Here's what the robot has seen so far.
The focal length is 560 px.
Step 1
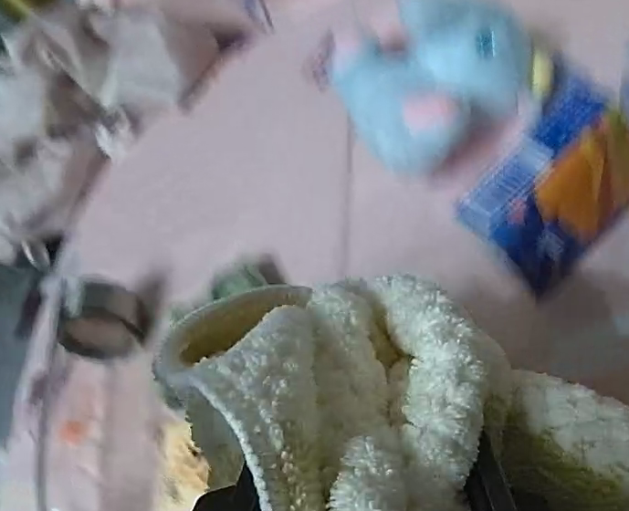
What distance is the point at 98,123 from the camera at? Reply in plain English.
In this image, the depth of the point at 98,123 is roughly 580 mm.
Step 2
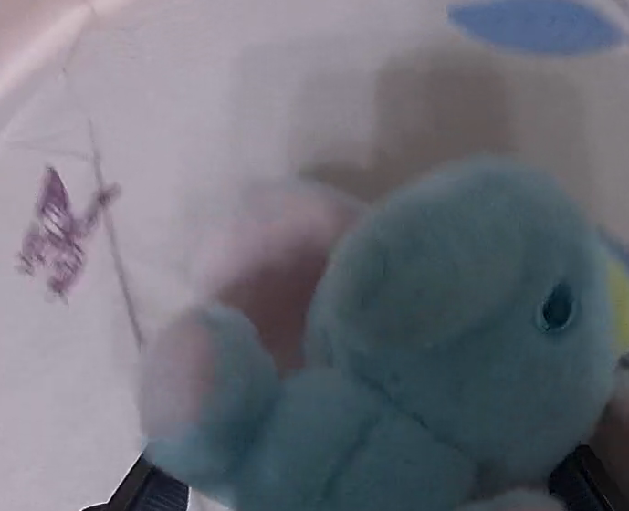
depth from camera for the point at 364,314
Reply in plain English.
The depth of the point at 364,314 is 87 mm.
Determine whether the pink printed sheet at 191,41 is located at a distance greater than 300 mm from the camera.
no
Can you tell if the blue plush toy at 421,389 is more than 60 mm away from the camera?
yes
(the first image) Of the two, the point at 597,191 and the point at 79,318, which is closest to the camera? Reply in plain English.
Looking at the point at 597,191 and the point at 79,318, what sits nearer the lens is the point at 597,191.
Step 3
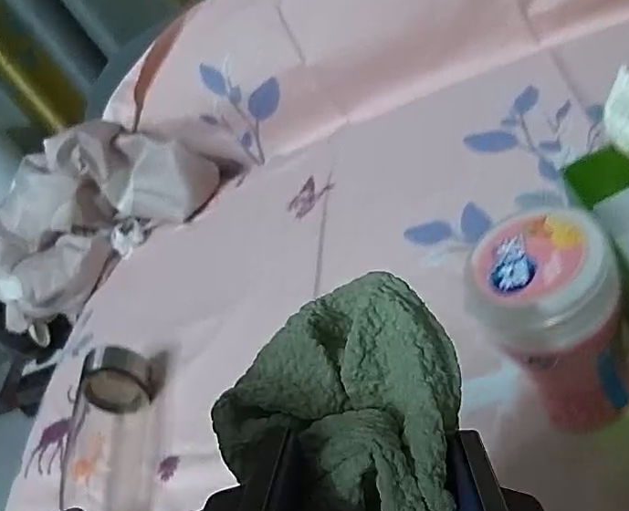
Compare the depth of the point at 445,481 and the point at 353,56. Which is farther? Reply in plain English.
Out of the point at 445,481 and the point at 353,56, the one further from the camera is the point at 353,56.
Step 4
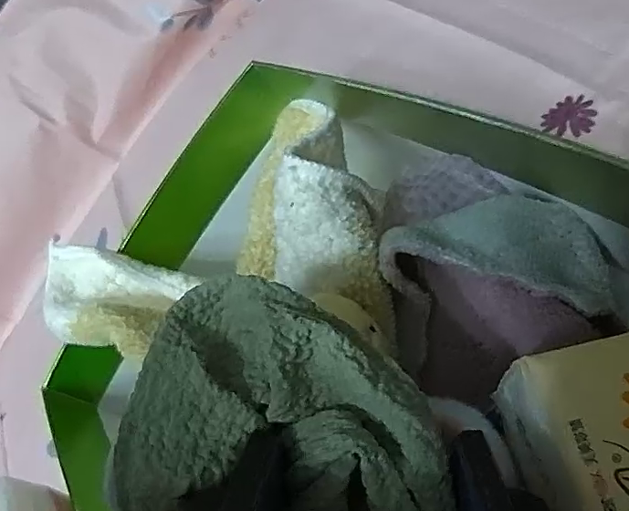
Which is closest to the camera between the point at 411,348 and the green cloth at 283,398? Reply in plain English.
Comparing the point at 411,348 and the green cloth at 283,398, the smaller distance from the camera belongs to the green cloth at 283,398.
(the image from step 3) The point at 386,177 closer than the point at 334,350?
no
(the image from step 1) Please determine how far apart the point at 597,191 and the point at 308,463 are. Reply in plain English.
The point at 597,191 and the point at 308,463 are 157 mm apart.
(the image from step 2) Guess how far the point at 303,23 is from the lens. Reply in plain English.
Looking through the camera, the point at 303,23 is about 203 mm away.
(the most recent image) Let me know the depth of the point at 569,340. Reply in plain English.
Measured from the camera, the point at 569,340 is 130 mm away.
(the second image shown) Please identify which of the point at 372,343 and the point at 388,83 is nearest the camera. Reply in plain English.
Checking the point at 372,343 against the point at 388,83, the one with less depth is the point at 372,343.
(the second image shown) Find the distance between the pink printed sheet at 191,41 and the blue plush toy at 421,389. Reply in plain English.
distance from the pink printed sheet at 191,41 to the blue plush toy at 421,389 is roughly 189 mm
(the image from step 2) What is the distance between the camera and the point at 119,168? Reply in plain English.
The z-distance from the camera to the point at 119,168 is 208 mm.
